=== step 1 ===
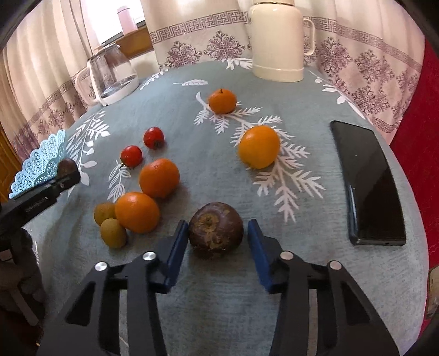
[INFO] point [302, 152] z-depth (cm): 16
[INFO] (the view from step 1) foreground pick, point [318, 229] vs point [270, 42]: point [318, 229]
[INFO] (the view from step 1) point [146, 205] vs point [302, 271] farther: point [146, 205]
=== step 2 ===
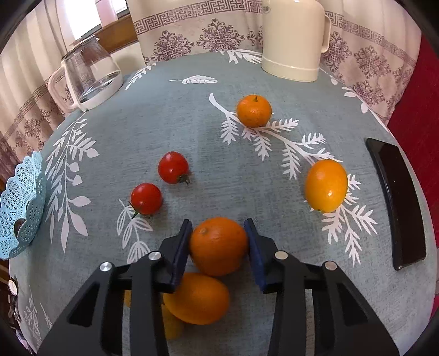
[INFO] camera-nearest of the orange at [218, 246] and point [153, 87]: orange at [218, 246]
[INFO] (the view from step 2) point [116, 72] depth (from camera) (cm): 34
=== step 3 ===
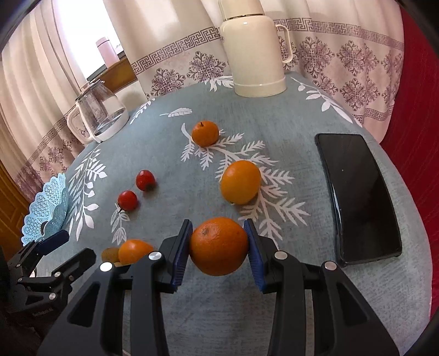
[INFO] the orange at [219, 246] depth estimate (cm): 9
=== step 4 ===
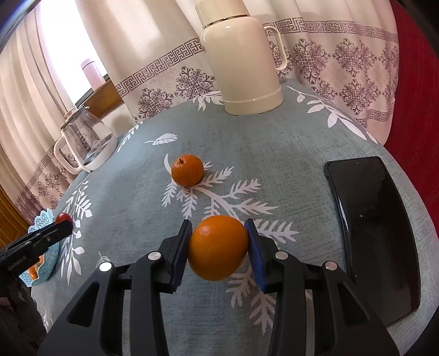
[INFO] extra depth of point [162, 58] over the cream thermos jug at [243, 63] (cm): 19
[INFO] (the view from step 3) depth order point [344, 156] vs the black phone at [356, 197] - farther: point [344, 156]
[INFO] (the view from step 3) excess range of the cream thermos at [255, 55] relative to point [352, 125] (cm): 7
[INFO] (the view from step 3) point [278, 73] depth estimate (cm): 29
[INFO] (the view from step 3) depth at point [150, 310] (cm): 4
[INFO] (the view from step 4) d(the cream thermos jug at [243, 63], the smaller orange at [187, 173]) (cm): 20
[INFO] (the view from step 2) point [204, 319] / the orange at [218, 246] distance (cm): 5
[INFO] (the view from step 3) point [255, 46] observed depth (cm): 24
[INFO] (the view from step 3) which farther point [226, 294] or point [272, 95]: point [272, 95]
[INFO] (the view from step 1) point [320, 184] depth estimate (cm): 14
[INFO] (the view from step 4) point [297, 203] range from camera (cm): 14
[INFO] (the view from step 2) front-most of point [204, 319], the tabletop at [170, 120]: point [204, 319]
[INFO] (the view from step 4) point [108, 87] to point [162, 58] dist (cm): 26
